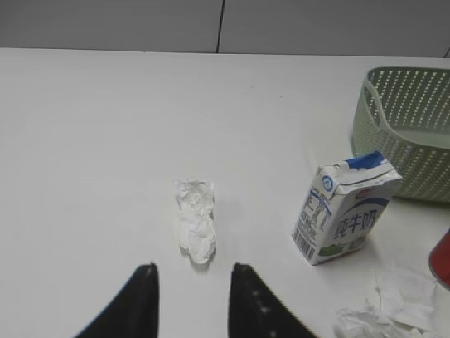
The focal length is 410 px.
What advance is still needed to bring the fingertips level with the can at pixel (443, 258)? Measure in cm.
23.1 centimetres from the fingertips.

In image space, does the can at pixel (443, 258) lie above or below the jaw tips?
In the image, the can at pixel (443, 258) is above the jaw tips.

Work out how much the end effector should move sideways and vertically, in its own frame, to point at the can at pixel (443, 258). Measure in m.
Shift 0.234 metres right and 0.122 metres down.

